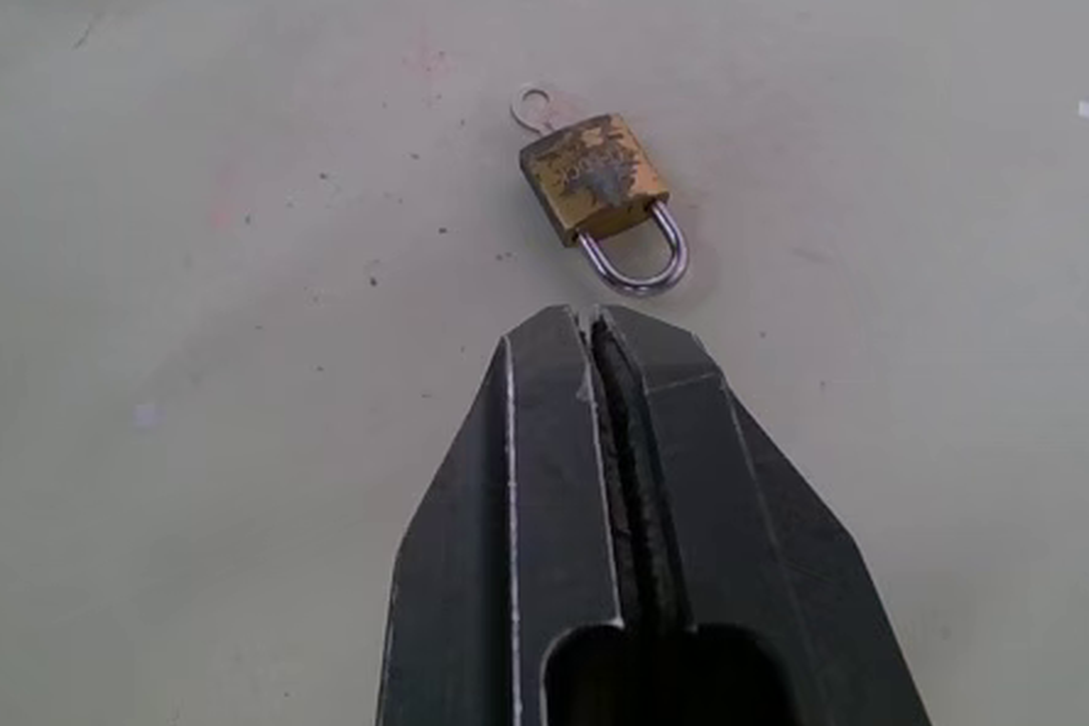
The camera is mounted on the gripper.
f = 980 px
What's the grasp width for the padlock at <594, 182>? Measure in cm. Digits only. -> 2.3
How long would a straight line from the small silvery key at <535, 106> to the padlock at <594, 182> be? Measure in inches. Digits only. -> 1.3
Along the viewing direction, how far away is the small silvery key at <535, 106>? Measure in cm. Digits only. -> 22.3
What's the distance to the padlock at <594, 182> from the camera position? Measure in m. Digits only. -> 0.198
